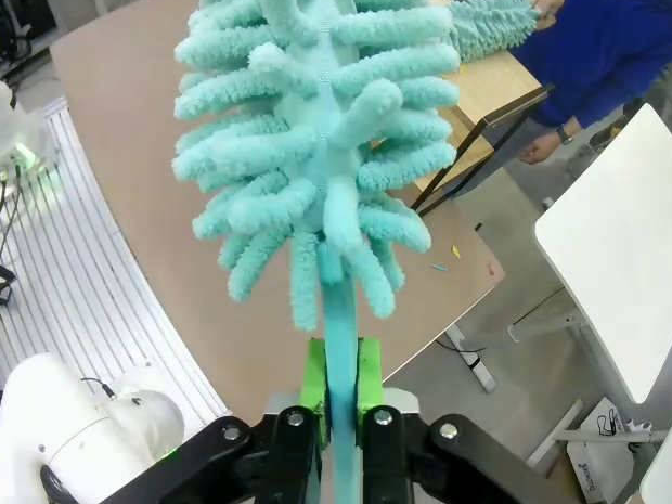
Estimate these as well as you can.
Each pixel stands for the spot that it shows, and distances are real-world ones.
Between the point at column 547, row 442 and the point at column 40, row 65, the distance is 352.6 centimetres.
Between the point at column 150, row 54 and the point at column 23, row 111, the distance is 37.3 centimetres.
Between the point at column 179, row 414 and the point at column 10, row 351, the distance is 45.8 centimetres.
Between the point at column 27, row 297 and the point at column 547, row 442, the one more in the foreground is the point at column 27, row 297.
